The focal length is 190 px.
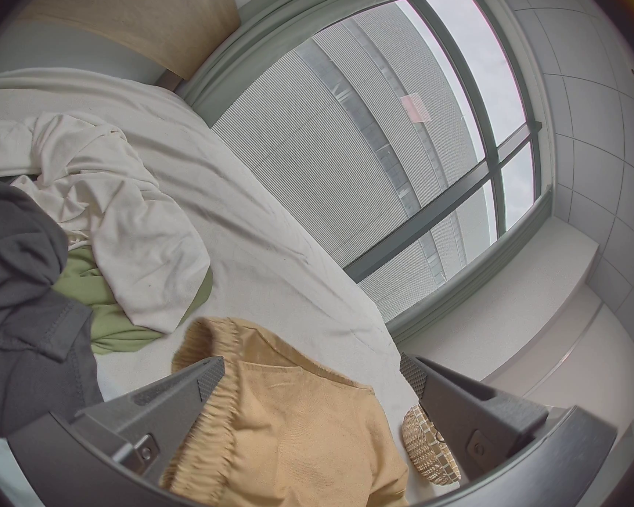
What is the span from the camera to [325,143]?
3.331ft

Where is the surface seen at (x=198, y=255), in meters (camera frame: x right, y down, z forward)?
(-0.150, 0.002, 0.215)

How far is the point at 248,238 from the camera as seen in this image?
411mm

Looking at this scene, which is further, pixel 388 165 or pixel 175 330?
pixel 388 165

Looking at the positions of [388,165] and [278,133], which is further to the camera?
[388,165]

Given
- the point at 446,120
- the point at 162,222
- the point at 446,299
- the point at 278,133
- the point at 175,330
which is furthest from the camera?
the point at 446,299

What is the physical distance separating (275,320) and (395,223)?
130.6 cm

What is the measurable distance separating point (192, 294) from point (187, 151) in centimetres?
42.3

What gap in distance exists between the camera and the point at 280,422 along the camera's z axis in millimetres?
157

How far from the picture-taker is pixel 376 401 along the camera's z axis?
1.205ft

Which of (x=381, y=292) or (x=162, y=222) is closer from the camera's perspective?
(x=162, y=222)

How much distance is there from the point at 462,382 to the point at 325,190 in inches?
46.60

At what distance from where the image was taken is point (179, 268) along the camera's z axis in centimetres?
17.8

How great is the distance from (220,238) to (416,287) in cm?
172.7

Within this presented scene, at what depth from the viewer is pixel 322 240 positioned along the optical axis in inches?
51.83

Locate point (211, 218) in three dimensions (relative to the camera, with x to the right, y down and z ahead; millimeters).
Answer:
(-200, -69, 327)

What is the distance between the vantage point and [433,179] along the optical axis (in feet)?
4.142

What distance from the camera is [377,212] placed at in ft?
4.262

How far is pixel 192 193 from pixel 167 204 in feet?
0.478

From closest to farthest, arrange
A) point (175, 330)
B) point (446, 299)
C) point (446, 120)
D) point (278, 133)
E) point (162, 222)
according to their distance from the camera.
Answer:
1. point (175, 330)
2. point (162, 222)
3. point (278, 133)
4. point (446, 120)
5. point (446, 299)

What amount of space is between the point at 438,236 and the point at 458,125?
34.67 inches

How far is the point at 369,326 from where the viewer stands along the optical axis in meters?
0.857

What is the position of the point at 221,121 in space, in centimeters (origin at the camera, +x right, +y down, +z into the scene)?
(-49.6, -70.8, 82.4)
